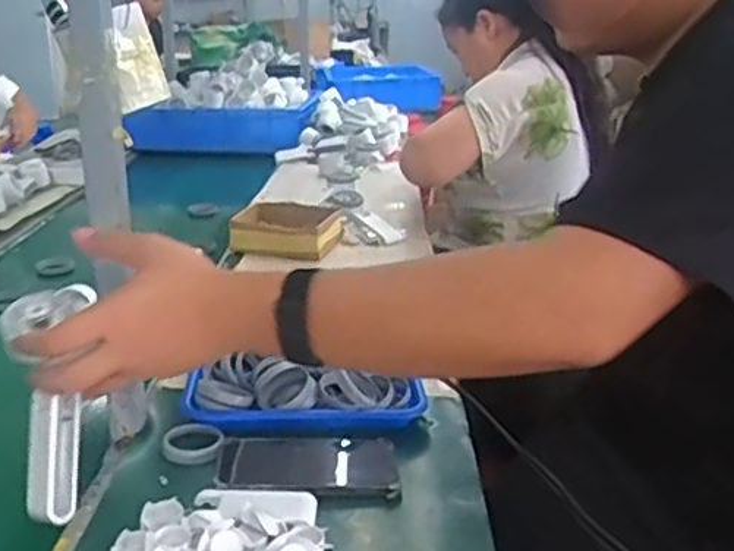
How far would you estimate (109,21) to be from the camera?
2.236 feet

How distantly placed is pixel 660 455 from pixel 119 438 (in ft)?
1.66

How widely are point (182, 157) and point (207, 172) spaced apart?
0.08 m

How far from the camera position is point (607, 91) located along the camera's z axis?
1527 millimetres

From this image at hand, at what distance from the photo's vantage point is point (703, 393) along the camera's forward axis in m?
0.74

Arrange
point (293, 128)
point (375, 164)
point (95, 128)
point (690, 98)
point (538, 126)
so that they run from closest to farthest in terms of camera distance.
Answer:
point (95, 128) → point (690, 98) → point (538, 126) → point (375, 164) → point (293, 128)

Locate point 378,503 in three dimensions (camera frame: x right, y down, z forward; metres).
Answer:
(0.010, 0.198, 0.714)

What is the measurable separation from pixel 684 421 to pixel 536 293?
325 mm

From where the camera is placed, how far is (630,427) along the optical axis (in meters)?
0.77

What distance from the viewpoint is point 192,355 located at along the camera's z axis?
607 millimetres

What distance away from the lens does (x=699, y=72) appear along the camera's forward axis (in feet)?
2.46

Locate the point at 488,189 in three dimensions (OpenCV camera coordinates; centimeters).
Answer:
(22.0, -15.5, 150.3)

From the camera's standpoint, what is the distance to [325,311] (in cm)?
56.8

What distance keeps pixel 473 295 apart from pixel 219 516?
274 millimetres

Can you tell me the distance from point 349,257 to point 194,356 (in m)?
0.80

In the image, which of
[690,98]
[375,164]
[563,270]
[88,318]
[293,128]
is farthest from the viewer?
[293,128]

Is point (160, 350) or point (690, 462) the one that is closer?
point (160, 350)

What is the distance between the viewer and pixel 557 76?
4.962 ft

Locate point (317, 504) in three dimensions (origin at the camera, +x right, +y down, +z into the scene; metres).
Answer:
(-0.042, 0.194, 0.691)

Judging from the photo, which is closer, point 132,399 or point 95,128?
point 95,128

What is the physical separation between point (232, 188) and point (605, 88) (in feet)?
3.52

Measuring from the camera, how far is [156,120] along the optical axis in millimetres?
2088

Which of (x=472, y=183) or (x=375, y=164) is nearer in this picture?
(x=472, y=183)
